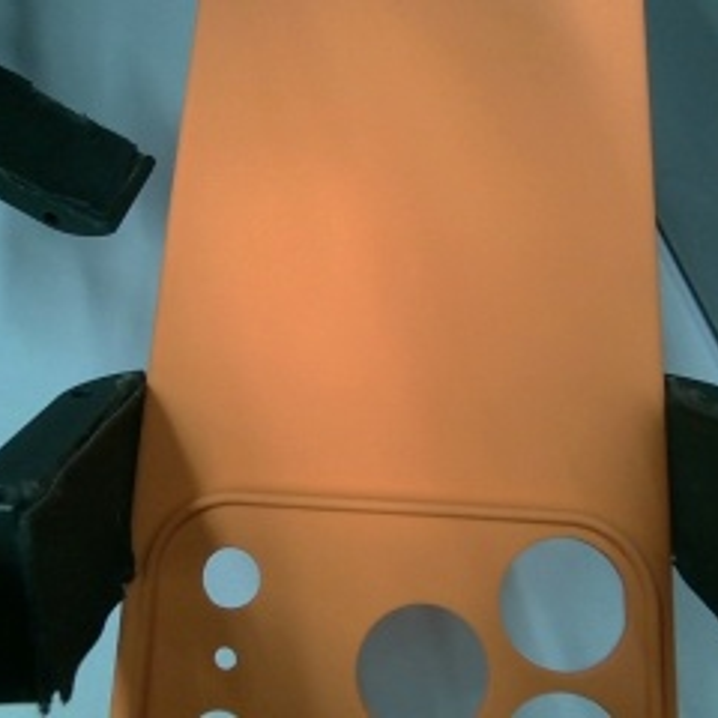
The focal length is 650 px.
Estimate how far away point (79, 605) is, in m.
0.068
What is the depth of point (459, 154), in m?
0.090
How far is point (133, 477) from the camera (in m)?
0.082
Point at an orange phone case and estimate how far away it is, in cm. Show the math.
Position in the image: (405, 420)
Edge pixels: (154, 358), (659, 358)
Apparent size = 659 - 154 = 505 px
Real size: about 6.6 cm
Distance = focal length * real size / apparent size = 650 * 6.6 / 505 = 8.5 cm
